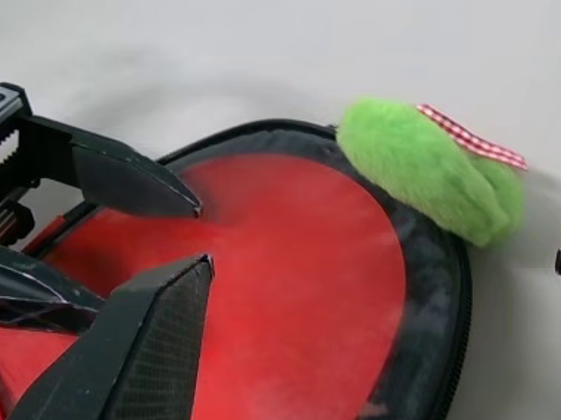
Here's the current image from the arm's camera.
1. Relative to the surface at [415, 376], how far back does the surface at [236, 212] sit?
About 5.9 cm
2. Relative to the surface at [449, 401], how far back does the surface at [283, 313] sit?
About 2.8 cm
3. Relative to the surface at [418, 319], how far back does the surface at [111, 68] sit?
About 18.7 cm
